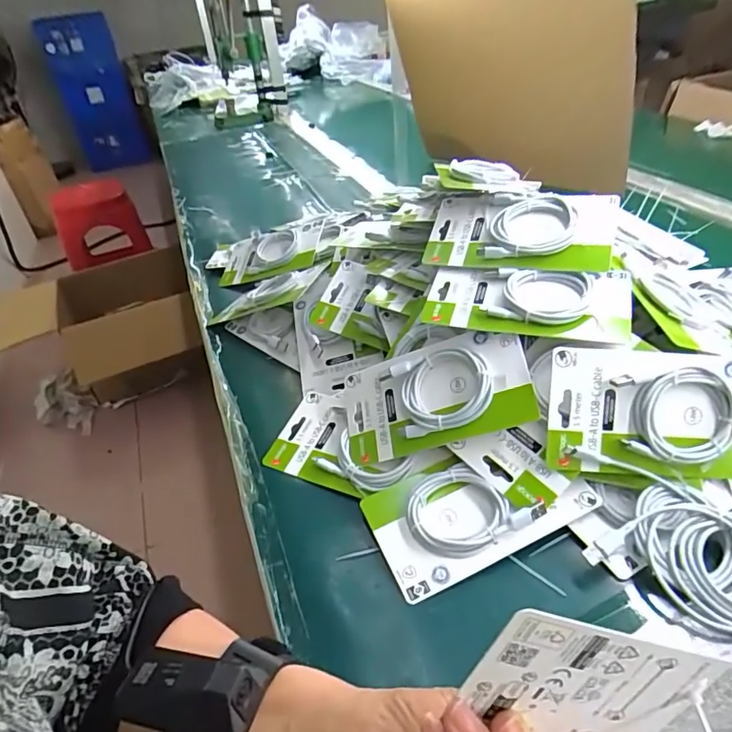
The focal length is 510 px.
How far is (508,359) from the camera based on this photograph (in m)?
0.450

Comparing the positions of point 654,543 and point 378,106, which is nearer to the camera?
point 654,543

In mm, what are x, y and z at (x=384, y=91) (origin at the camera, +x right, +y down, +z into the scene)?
(69, -1046, 1946)

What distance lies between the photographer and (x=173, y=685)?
0.238 metres

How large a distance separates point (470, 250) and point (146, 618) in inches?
16.52

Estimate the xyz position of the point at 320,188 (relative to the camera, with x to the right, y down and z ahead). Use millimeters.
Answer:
(-111, -431, 1239)

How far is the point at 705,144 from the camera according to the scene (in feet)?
3.921

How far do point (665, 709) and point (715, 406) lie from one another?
0.942ft

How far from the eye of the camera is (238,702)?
229 mm

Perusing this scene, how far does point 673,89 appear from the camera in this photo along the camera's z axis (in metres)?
1.374

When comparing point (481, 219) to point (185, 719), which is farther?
point (481, 219)

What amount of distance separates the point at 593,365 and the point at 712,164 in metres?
1.114

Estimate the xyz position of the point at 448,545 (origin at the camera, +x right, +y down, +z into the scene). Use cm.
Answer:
(6.5, 14.2, 40.5)

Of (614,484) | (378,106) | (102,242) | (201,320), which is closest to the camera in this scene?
(614,484)

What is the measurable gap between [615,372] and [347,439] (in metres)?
0.246

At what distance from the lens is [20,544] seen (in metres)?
0.272

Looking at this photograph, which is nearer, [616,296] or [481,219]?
[616,296]

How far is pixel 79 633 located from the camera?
280 mm

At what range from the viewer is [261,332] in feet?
2.240

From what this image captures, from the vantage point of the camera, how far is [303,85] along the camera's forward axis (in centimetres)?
223.0

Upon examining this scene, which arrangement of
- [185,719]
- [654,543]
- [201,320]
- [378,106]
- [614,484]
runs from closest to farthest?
[185,719]
[654,543]
[614,484]
[201,320]
[378,106]

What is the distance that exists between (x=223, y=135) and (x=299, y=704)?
67.97 inches

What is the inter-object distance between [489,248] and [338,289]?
19.7 centimetres
